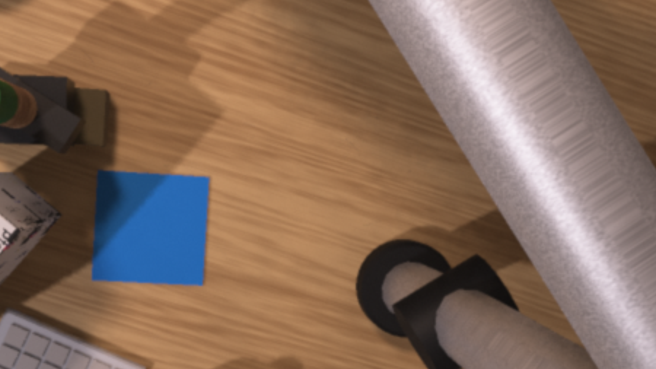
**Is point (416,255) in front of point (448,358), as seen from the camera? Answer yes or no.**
No

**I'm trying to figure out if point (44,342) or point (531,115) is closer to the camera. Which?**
point (531,115)

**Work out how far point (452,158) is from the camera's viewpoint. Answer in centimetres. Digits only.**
87.4

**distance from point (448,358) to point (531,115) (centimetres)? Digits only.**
38.9

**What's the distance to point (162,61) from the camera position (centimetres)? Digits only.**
83.4

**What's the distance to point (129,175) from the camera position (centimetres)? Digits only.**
82.9

